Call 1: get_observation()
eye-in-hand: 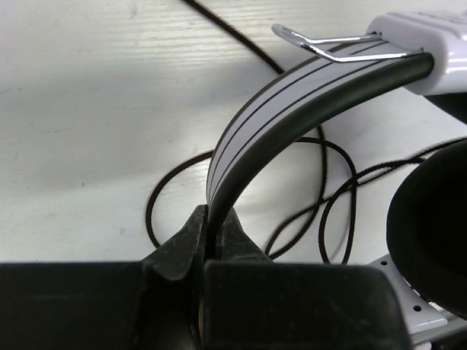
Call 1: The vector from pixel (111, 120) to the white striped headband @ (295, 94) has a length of 14.5 centimeters.
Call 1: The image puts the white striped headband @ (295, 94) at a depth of 9.8 centimeters.
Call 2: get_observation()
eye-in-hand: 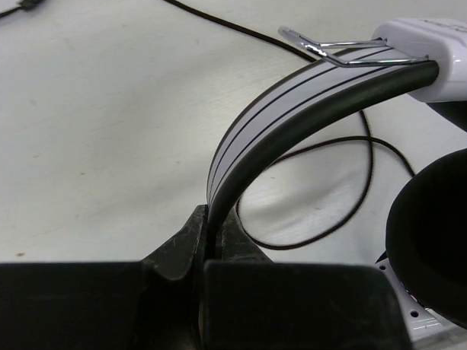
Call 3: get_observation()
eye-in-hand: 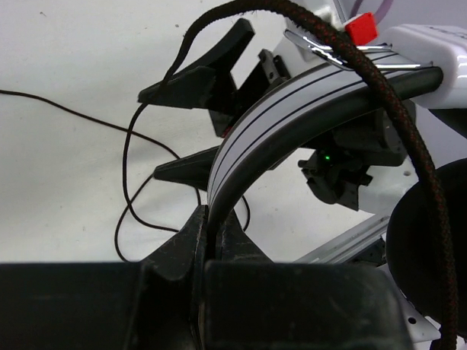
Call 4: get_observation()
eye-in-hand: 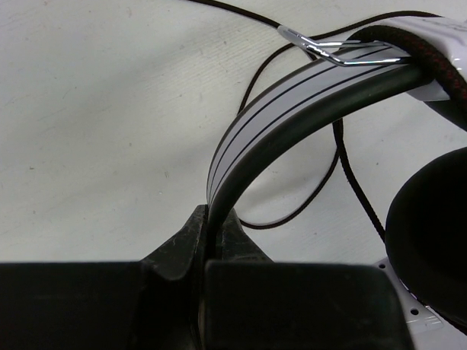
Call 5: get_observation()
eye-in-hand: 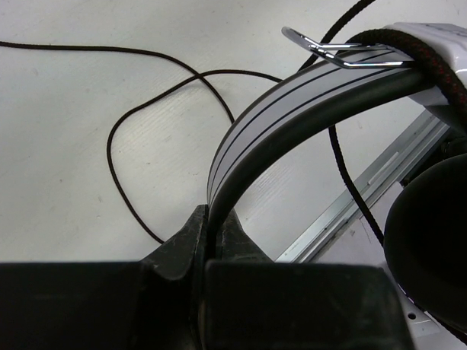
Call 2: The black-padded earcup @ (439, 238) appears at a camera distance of 16.7 centimeters.
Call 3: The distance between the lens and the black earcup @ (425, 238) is 16.2 centimeters.
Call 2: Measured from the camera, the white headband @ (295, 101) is 10.1 centimeters away.
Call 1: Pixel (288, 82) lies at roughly 10.6 centimeters from the camera.
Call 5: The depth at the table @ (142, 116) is 34.7 centimeters.
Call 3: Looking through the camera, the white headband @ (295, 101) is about 9.8 centimeters away.
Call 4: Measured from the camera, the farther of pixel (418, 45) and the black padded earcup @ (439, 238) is the black padded earcup @ (439, 238).
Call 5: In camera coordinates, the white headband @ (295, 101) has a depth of 10.0 centimeters.
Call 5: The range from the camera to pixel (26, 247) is 30.8 centimeters.
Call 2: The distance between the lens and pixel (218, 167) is 12.0 centimeters.
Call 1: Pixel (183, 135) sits 21.7 centimeters from the camera.
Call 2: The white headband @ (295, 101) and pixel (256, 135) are 1.7 centimeters apart.
